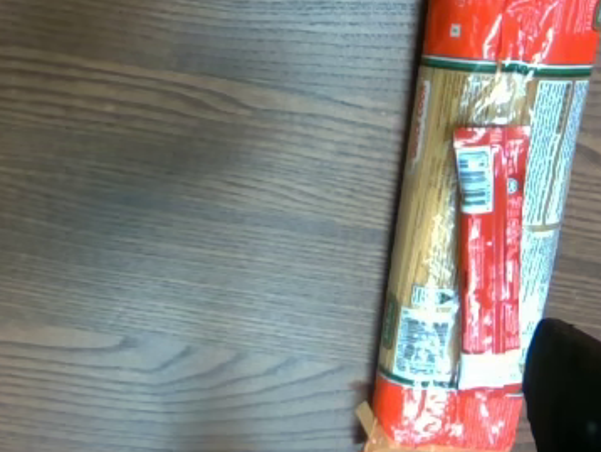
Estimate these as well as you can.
Distance the end effector must still advance to come level with the small barcode label located at column 474, row 157? Roughly is fine.
Something like 161 mm.

Is the small barcode label located at column 474, row 157 left or right of the robot hand?
Right for the small barcode label located at column 474, row 157.

